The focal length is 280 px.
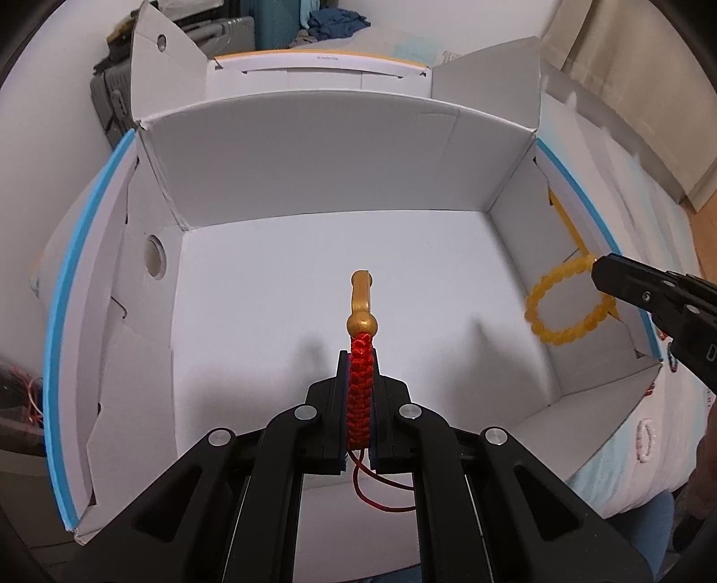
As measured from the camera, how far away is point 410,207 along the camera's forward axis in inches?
10.45

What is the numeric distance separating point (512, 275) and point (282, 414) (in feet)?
0.856

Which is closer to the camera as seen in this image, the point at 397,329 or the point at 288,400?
the point at 288,400

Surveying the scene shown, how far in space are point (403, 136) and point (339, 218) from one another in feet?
0.318

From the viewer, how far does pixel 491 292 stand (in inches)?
9.34

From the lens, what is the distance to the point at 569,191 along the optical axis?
169mm

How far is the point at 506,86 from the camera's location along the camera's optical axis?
20.5cm

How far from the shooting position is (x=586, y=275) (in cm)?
16.9

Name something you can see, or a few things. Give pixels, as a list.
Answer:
- gold tube bead (361,296)

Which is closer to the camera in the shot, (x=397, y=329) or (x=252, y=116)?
(x=252, y=116)

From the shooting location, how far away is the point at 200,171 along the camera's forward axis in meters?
0.171

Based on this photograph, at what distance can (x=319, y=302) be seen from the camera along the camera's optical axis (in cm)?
20.9

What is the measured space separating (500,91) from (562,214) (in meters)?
0.163

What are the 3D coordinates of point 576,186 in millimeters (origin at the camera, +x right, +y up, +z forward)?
(183, 90, 162)

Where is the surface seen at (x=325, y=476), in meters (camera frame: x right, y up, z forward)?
(-0.020, -0.121, 0.154)

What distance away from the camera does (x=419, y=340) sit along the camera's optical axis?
206 millimetres

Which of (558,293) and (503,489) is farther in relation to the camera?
(558,293)

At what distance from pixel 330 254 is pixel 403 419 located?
0.175 meters
